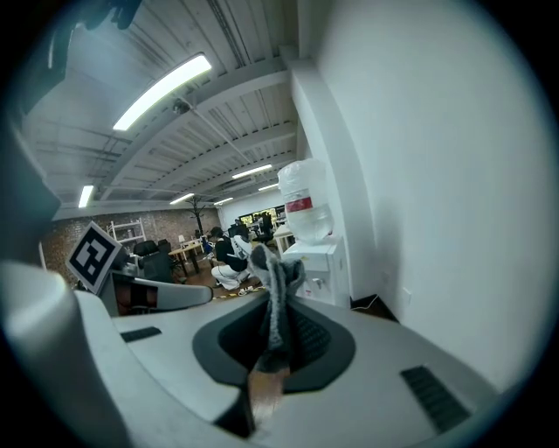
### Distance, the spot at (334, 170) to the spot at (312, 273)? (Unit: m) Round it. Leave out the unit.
0.8

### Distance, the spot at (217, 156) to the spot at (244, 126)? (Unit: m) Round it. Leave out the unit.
1.0

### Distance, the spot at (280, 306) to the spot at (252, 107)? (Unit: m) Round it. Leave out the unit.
2.9

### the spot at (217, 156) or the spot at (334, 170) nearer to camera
spot at (334, 170)

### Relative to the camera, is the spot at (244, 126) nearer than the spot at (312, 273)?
Nope.

